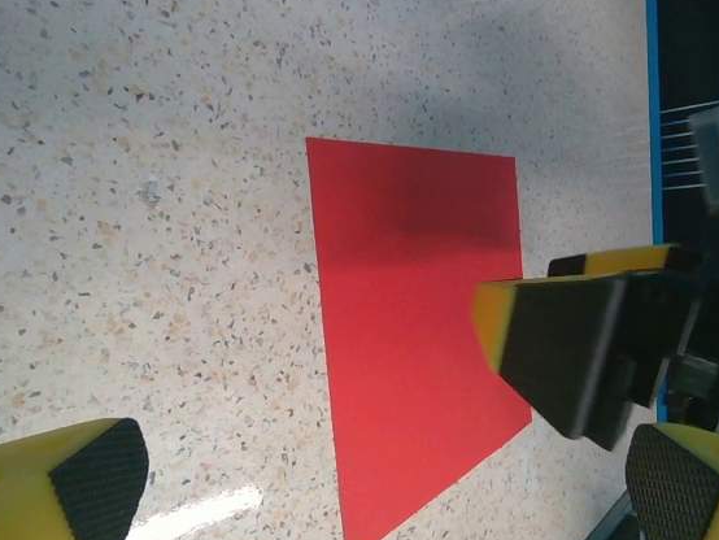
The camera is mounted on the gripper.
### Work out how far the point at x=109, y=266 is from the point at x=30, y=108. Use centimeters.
Roughly 5.0 cm

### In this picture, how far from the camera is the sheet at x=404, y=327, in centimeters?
Roughly 26.7 cm

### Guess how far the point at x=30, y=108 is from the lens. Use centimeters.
Roughly 14.6 cm

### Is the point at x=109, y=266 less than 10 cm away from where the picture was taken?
No

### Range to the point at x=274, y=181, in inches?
Roughly 8.2 in

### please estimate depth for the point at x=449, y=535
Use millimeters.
Roughly 296 mm

